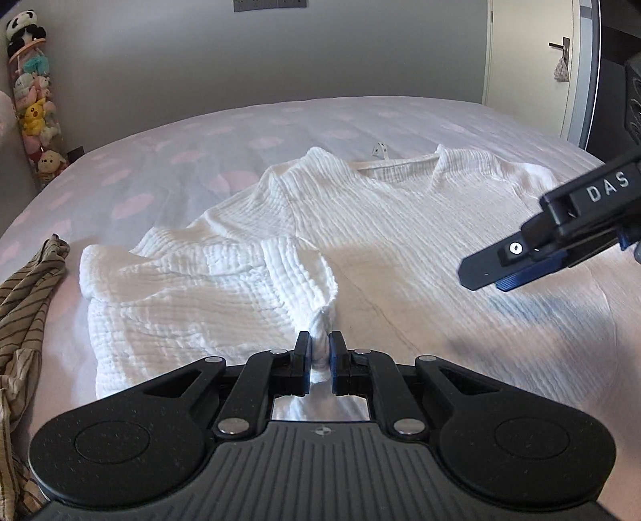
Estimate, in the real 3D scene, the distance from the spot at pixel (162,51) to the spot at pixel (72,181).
Approximately 47.2 inches.
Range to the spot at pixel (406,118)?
Approximately 27.2 inches.
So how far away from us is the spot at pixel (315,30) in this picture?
Approximately 53.1 inches.
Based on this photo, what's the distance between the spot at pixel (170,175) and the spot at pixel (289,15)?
Approximately 60.3 inches.
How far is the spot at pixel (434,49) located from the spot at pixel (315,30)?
Approximately 34.3 inches.
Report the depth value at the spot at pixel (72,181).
Approximately 19.9 inches.
